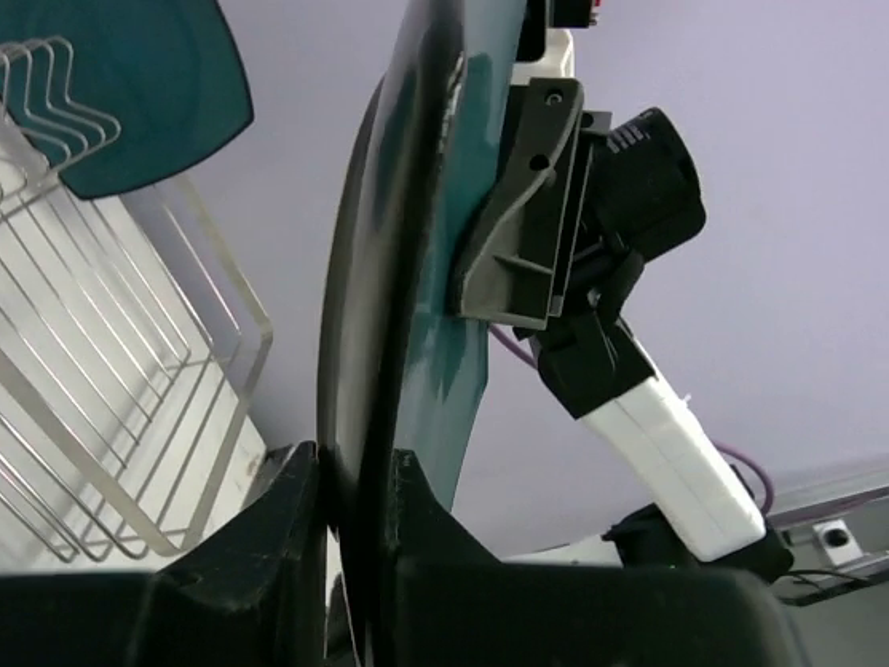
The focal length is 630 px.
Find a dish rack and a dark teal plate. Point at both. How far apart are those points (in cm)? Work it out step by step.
Dish rack: pixel (35, 335), depth ≈ 47.1 cm
Dark teal plate: pixel (157, 63), depth ≈ 48.3 cm
Offset in the image plane ≈ 23.2 cm
Depth offset = 48.3 - 47.1 = 1.2 cm
Total distance = sqrt(offset in the image plane^2 + depth offset^2) = sqrt(23.2^2 + 1.2^2) = 23.2 cm
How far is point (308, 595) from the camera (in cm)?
8.9
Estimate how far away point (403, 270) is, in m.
0.101
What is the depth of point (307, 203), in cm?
69.0
